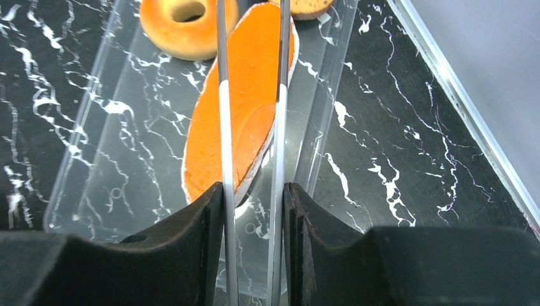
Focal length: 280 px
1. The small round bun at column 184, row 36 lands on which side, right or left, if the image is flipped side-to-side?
right
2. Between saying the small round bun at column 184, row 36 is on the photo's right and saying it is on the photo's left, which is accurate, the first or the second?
the second
